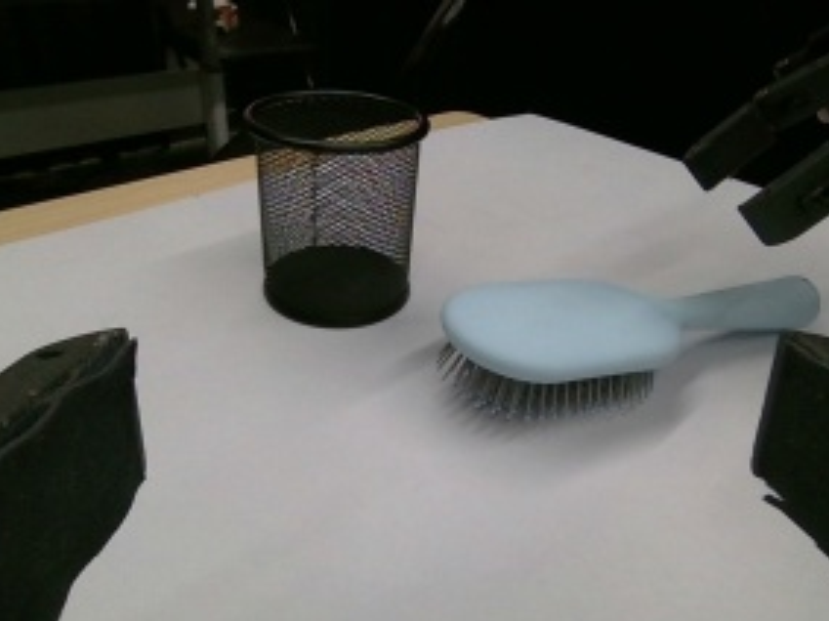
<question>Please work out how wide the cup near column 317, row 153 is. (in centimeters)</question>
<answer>about 7.6 centimeters</answer>
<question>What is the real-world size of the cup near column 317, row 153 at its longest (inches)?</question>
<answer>about 5.0 inches</answer>
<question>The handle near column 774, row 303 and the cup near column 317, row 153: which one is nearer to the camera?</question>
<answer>the cup</answer>
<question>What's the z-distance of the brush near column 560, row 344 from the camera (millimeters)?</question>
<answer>about 274 millimeters</answer>
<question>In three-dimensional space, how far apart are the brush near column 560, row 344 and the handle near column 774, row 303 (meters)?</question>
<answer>about 0.169 meters</answer>
